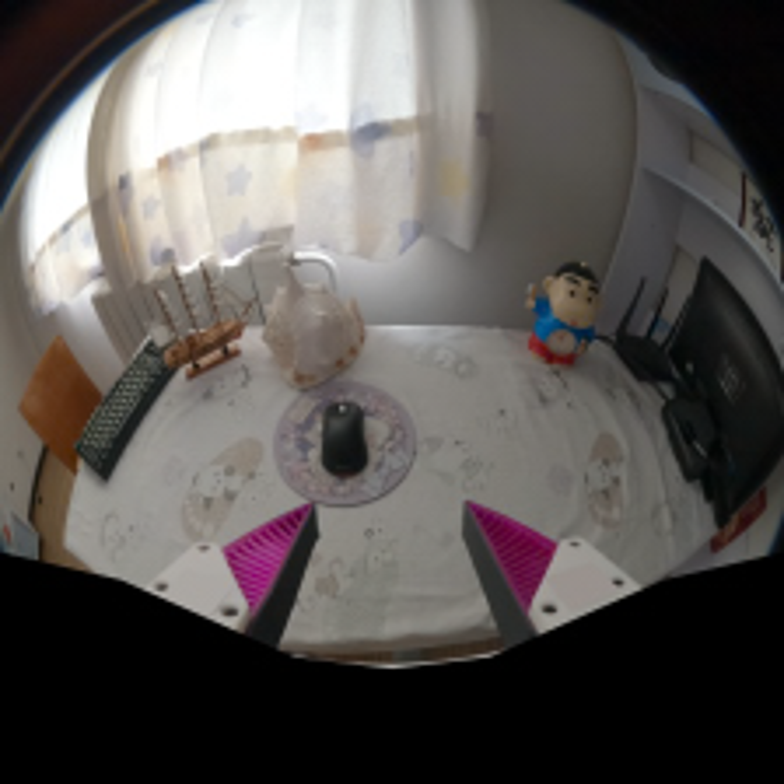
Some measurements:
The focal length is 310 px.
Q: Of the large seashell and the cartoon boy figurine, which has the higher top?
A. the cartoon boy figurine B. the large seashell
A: A.
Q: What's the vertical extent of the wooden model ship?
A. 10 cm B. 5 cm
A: A.
